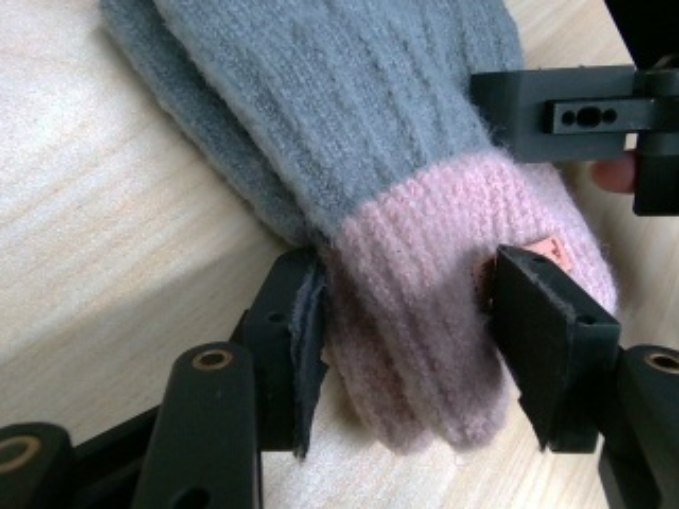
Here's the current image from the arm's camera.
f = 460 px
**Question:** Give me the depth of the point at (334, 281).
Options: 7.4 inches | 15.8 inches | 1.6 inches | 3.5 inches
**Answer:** 3.5 inches

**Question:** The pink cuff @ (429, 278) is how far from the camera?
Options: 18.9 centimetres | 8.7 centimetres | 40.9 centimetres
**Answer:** 8.7 centimetres

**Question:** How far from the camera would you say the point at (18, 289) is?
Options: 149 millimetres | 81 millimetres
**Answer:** 81 millimetres

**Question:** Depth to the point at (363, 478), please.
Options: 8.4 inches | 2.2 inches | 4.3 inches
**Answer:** 4.3 inches

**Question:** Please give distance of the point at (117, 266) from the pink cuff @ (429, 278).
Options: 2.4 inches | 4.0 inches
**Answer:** 2.4 inches

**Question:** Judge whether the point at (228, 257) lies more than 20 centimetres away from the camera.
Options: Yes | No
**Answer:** No

